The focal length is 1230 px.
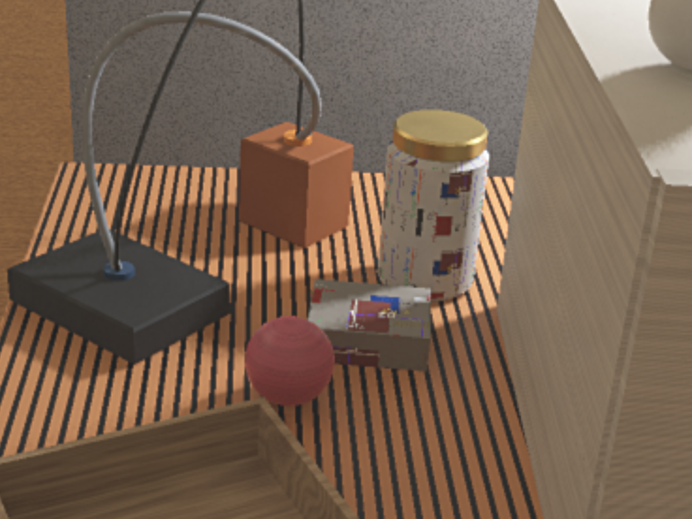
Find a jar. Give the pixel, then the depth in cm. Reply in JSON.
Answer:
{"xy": [433, 202], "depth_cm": 87.2}

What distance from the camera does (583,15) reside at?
72.3 cm

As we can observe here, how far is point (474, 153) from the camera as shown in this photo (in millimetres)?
868

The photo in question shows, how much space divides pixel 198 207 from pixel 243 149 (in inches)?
3.20

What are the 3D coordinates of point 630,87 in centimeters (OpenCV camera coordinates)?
(14.2, -8.6, 61.2)

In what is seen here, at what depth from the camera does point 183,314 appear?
2.742ft

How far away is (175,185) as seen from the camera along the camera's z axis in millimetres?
1075

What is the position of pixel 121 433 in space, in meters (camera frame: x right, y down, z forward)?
(-0.124, 0.096, 0.678)

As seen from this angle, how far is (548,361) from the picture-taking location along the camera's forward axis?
27.84 inches

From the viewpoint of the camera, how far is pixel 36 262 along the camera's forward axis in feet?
2.87

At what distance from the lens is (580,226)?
64.3 cm

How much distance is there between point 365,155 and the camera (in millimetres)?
1280
